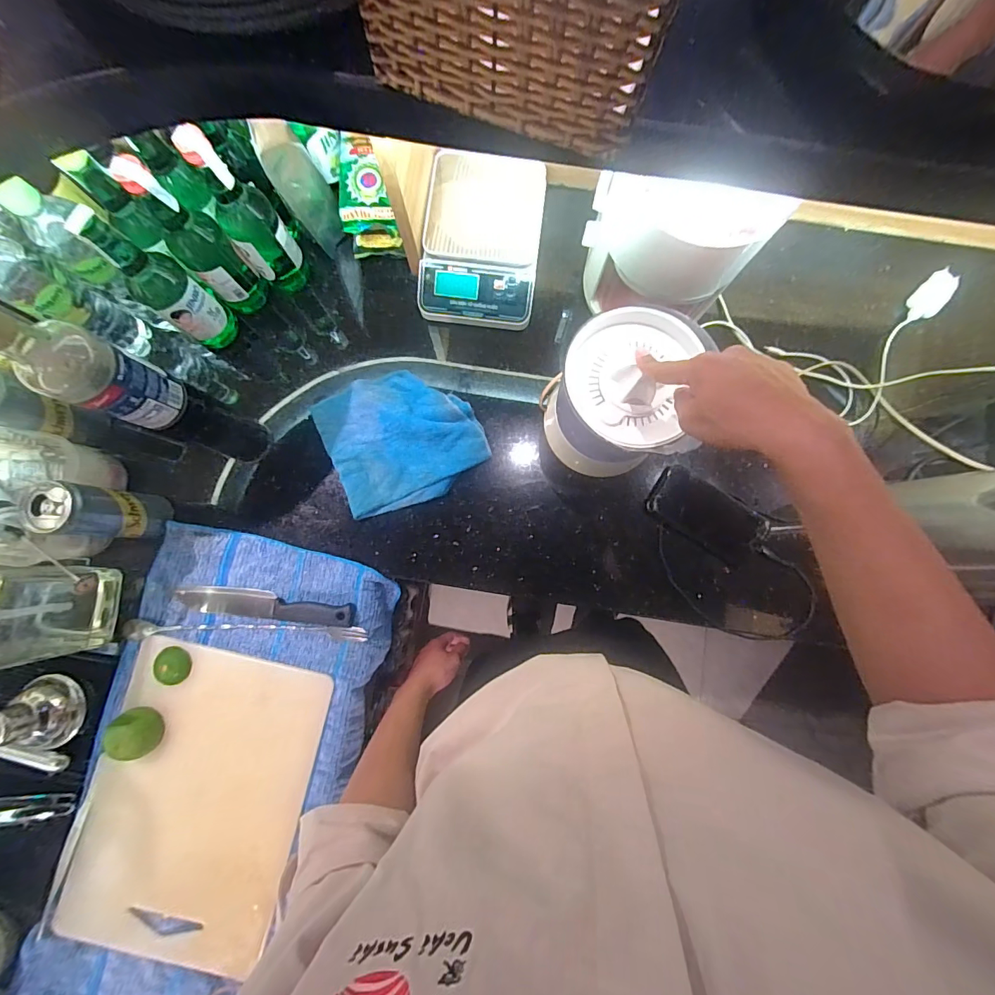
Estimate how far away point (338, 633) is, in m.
0.561
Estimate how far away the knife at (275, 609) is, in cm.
56.3
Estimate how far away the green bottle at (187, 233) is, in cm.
50.8
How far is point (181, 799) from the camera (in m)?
0.528
